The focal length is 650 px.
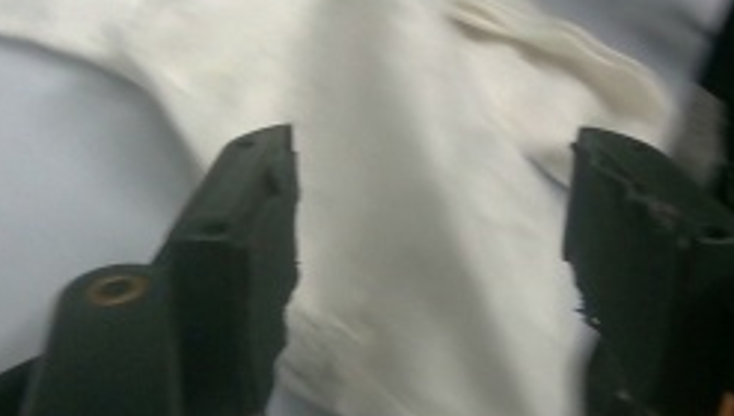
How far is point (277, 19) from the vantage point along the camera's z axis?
8.14 inches

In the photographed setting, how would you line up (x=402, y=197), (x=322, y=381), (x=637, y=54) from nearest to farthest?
(x=322, y=381), (x=402, y=197), (x=637, y=54)

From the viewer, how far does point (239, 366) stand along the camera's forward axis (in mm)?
75

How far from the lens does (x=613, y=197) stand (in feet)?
0.273

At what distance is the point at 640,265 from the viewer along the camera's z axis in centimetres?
7.7

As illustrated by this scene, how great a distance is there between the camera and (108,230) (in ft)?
0.523

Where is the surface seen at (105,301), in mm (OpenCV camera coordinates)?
(-27, 10, 68)

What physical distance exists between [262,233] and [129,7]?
0.147 meters

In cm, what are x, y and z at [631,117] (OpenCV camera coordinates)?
(10.4, -3.6, 24.9)

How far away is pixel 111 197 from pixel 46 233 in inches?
0.69

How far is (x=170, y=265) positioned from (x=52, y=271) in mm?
92

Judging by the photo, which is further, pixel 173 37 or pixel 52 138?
pixel 173 37

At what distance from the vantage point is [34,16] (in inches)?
7.19

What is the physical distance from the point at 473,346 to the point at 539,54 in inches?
5.07

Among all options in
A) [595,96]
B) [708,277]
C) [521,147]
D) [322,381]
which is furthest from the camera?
[595,96]

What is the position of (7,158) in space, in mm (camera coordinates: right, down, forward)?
(-88, -12, 159)

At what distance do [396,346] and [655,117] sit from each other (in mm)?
154

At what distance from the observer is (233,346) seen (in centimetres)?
7.4

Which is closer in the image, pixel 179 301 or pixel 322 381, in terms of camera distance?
pixel 179 301

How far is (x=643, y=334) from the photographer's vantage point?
7.6 centimetres

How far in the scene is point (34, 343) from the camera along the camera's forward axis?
0.462 ft

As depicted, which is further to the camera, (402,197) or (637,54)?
(637,54)

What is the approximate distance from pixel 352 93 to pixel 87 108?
0.075 meters
